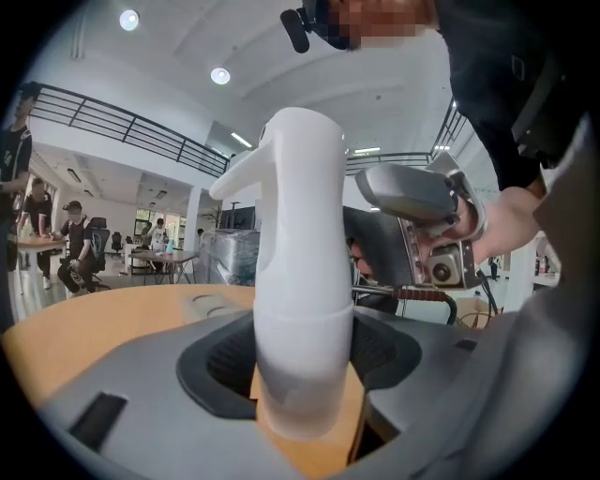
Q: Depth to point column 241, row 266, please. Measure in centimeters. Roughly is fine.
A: Maybe 142 cm.
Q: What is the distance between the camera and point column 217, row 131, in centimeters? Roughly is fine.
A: Somewhere near 525 cm.
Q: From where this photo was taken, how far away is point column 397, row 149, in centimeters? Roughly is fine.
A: Approximately 631 cm.
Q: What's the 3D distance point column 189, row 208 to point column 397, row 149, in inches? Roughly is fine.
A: Roughly 407 in in a straight line.
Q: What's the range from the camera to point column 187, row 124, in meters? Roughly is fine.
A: Depth: 3.51 m.
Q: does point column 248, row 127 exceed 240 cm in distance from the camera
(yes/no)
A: Yes
